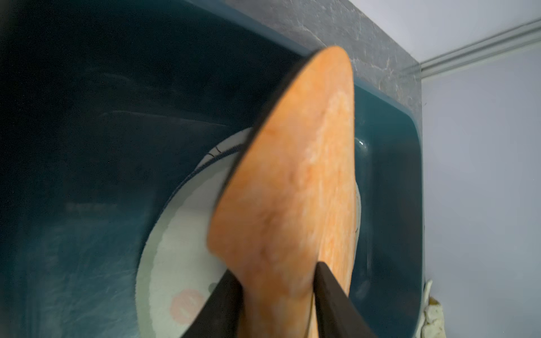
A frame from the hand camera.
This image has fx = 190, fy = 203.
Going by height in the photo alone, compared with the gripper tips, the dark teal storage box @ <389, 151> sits higher.
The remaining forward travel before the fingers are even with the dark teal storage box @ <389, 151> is 16.9 centimetres.
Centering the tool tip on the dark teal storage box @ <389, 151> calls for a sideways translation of 15.6 centimetres right.
